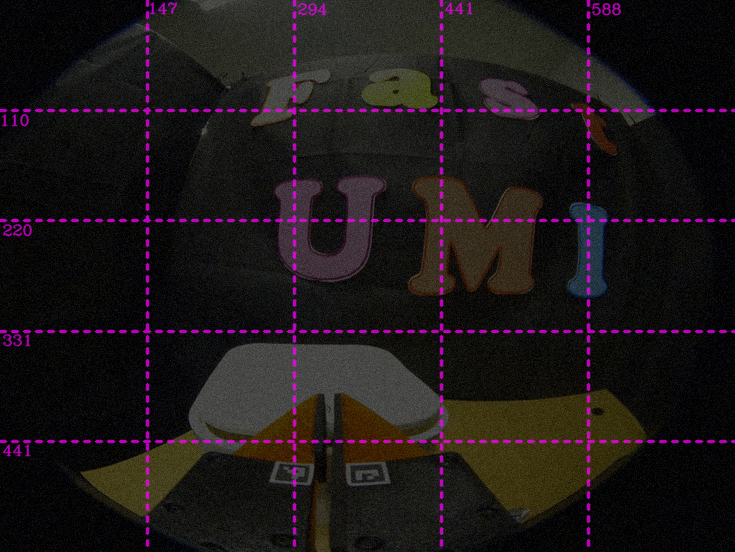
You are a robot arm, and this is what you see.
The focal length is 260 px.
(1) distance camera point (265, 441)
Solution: Its depth is about 82 mm.
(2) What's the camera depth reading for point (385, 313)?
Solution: Maybe 603 mm.
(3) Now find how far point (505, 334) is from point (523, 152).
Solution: About 530 mm, straight-line.
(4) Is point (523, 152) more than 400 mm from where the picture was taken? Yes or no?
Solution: yes
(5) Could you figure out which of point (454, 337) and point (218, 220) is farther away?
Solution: I'd go with point (218, 220).
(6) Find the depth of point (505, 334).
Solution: Somewhere near 551 mm.
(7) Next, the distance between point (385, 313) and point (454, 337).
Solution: ~187 mm
